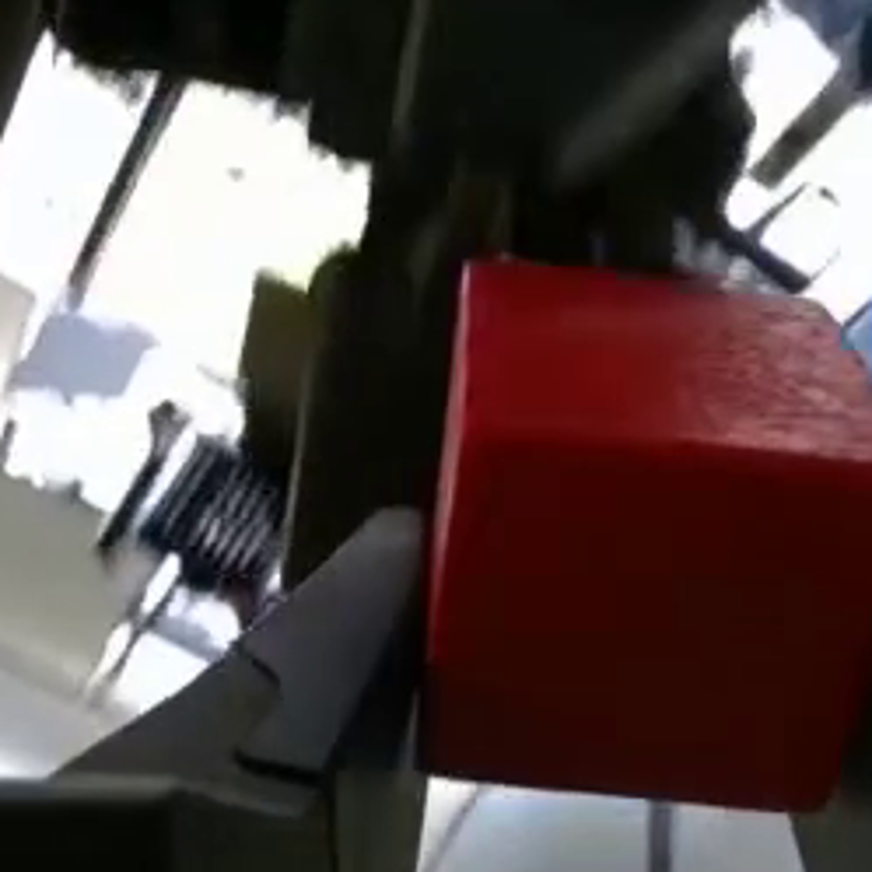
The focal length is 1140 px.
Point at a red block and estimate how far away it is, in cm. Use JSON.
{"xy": [684, 467], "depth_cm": 6.5}
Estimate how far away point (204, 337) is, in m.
3.996
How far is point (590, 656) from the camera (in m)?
0.074
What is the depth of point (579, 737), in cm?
7.8
